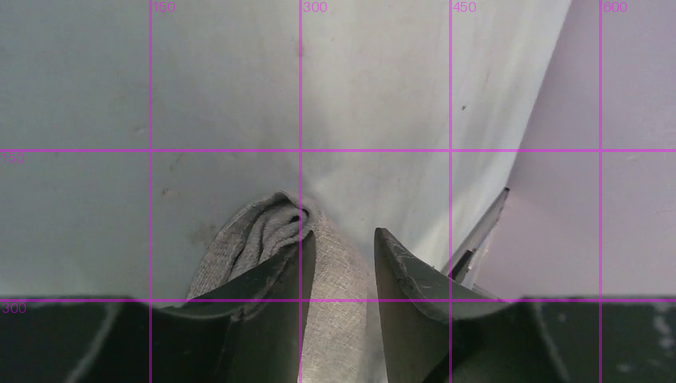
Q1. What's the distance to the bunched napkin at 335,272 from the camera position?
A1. 6.7 inches

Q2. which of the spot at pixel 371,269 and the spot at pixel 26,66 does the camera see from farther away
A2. The spot at pixel 371,269

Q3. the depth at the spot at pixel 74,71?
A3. 2.8 inches

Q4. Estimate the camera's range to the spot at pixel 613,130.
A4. 22.0 inches

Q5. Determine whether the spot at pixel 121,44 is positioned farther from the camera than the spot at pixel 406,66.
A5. No

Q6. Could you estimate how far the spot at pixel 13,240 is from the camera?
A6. 2.9 inches

